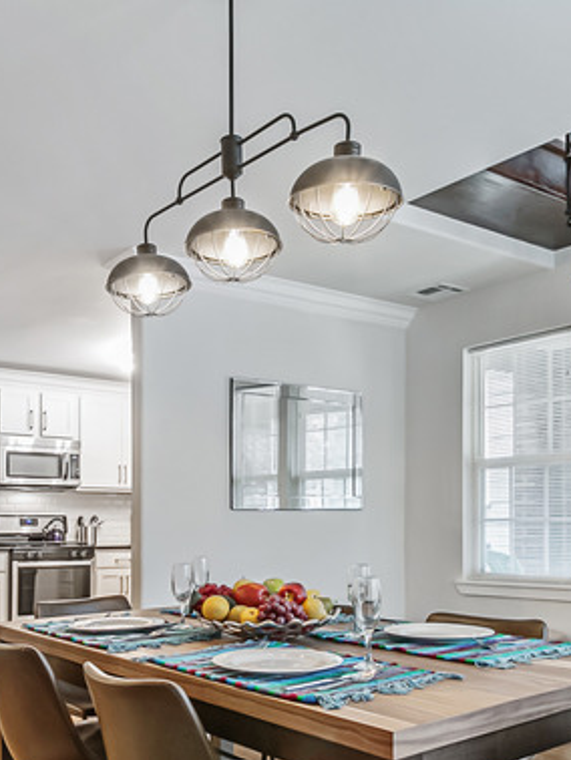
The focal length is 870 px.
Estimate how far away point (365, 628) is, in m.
1.855
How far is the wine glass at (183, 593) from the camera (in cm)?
260.0
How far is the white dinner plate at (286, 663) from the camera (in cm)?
187.4
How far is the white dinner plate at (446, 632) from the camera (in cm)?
233.8
